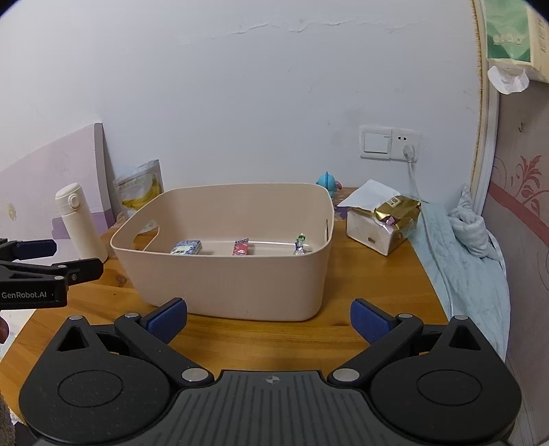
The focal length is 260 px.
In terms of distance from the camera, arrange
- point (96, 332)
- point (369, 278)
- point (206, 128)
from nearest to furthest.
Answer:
point (96, 332), point (369, 278), point (206, 128)

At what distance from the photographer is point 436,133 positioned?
0.575m

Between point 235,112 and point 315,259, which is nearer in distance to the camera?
point 315,259

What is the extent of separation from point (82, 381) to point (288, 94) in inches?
26.71

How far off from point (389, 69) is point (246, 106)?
1.294 ft

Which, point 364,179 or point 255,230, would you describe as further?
point 364,179

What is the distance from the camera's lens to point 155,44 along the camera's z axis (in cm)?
50.0

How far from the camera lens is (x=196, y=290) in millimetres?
285

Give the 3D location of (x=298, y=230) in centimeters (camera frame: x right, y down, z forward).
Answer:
(4.5, -1.9, 44.8)

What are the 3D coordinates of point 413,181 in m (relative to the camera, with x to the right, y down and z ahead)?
(0.416, -0.176, 0.662)

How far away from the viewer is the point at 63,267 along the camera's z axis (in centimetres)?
14.5

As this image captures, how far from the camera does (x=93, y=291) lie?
0.388 metres

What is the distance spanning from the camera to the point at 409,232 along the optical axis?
44.8cm

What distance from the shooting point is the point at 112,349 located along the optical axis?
7.5cm

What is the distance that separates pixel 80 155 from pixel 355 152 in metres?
0.858

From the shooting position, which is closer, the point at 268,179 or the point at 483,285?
the point at 483,285

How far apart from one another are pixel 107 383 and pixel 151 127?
2.532 ft

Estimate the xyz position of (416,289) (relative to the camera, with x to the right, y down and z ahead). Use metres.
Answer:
(0.224, 0.076, 0.349)

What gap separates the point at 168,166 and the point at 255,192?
1.398 ft

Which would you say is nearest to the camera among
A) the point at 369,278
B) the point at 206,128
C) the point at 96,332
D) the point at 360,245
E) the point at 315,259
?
the point at 96,332

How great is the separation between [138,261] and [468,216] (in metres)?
0.705

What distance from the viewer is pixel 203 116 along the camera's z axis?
62.3 cm

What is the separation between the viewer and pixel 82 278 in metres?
0.163
